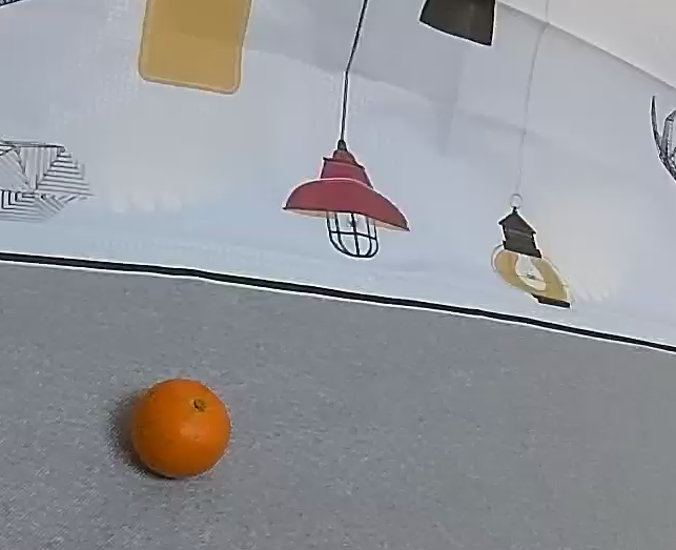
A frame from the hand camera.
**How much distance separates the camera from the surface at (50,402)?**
292 millimetres

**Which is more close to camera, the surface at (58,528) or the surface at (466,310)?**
The surface at (58,528)

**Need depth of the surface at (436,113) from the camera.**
506 millimetres

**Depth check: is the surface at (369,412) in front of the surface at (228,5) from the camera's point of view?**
Yes

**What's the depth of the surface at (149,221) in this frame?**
394 millimetres

